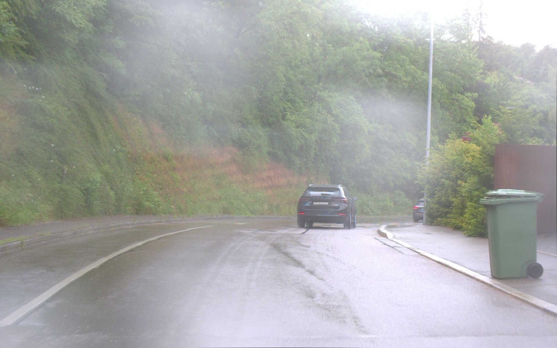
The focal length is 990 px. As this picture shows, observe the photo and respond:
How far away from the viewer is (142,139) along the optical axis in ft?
130

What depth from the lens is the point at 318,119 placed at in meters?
63.0

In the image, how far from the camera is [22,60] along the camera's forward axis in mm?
28940

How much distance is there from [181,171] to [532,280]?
105 feet

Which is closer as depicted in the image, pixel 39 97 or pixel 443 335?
pixel 443 335

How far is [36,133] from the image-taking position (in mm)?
25999

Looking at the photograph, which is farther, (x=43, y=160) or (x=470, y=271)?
(x=43, y=160)

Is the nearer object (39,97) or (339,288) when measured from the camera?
(339,288)

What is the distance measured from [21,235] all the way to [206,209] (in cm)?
2570

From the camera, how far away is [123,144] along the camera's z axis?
33.9 meters

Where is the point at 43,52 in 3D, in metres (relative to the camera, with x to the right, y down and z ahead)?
(-7.17, -3.61, 30.55)

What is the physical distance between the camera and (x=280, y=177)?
58.6 meters

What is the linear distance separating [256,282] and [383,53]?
61.0 m

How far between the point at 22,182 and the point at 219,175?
79.7 feet

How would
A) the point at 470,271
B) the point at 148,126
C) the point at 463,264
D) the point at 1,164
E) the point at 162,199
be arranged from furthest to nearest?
the point at 148,126 → the point at 162,199 → the point at 1,164 → the point at 463,264 → the point at 470,271

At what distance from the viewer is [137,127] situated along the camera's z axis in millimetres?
39563

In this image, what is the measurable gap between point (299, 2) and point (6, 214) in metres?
37.5

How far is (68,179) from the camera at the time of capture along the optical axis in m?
27.6

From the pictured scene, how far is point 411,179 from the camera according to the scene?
7963 cm

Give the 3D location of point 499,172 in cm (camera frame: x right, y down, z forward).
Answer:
(491, 4, 2190)

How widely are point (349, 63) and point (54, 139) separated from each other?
153 feet

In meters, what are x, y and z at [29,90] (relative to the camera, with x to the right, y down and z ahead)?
(-7.11, -2.28, 28.61)

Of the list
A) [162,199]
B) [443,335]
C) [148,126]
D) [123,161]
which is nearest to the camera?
[443,335]
